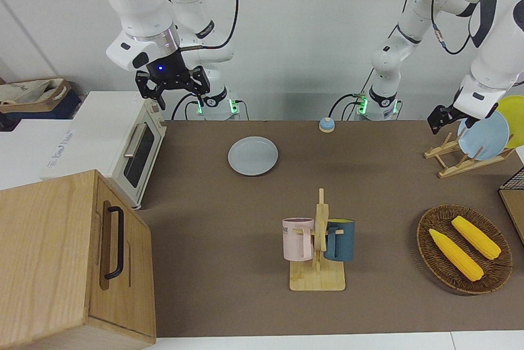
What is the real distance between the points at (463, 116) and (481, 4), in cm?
23.5
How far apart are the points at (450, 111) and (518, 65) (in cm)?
18.5
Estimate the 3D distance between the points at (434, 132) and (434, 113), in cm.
7.6
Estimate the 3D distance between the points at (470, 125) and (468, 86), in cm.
21.0
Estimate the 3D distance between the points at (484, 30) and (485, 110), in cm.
14.4
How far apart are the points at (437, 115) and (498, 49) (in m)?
0.205
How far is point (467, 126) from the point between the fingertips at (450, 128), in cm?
4.3
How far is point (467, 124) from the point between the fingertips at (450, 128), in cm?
4.3
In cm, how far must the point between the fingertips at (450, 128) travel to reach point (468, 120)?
4.6
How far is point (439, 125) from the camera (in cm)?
73.5
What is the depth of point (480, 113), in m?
0.583
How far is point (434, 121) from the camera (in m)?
0.715
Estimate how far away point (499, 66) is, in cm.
52.8
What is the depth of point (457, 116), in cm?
70.3
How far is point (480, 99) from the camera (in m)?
0.585
